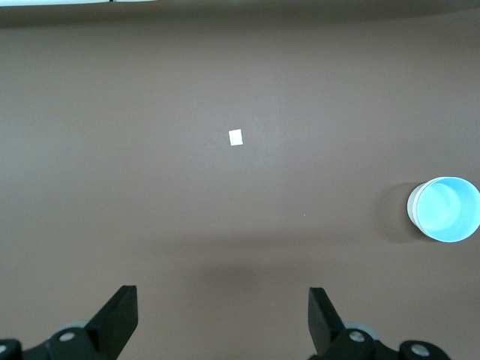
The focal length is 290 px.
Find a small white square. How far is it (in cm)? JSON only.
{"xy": [235, 137], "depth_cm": 58.8}
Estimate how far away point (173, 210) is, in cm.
59.7
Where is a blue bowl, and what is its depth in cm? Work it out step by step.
Location: (445, 209)
Edges: (443, 177), (443, 241)
Apparent size = 241 - 177 = 64 px
Physical size ≈ 12.3 cm
Depth = focal length · physical size / apparent size = 290 · 12.3 / 64 = 55.7 cm
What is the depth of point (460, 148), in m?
0.573
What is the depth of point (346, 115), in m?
0.579
